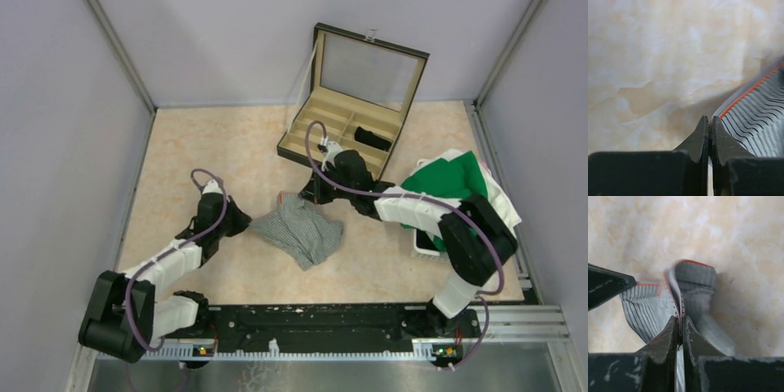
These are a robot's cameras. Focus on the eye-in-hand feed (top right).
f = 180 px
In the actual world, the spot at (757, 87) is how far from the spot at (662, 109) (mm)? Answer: The Euclidean distance from the spot at (757, 87) to the spot at (662, 109) measures 99 millimetres.
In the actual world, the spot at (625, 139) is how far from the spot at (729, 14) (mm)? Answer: The Euclidean distance from the spot at (625, 139) to the spot at (729, 14) measures 162 millimetres.
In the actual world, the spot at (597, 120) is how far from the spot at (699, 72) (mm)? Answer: The Euclidean distance from the spot at (597, 120) to the spot at (699, 72) measures 100 millimetres.
